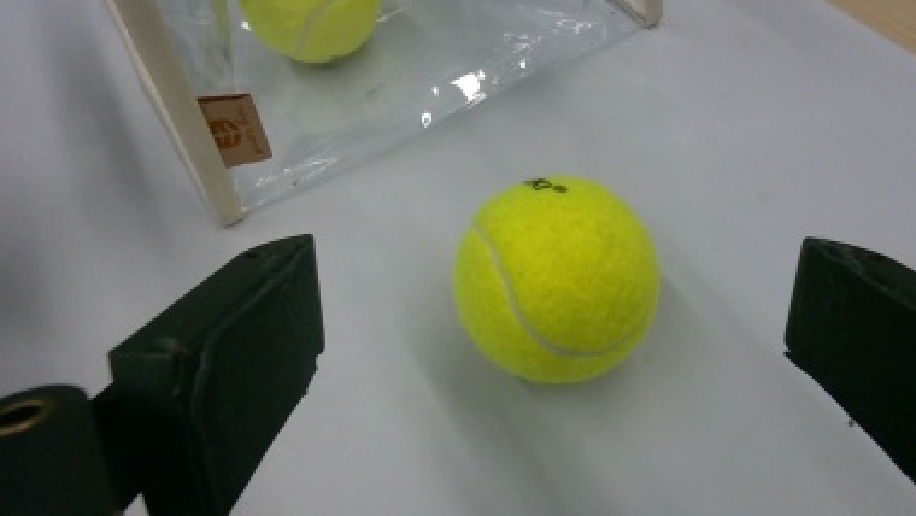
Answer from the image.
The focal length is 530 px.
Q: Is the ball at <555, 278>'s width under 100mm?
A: Yes.
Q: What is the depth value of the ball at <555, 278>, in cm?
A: 14.2
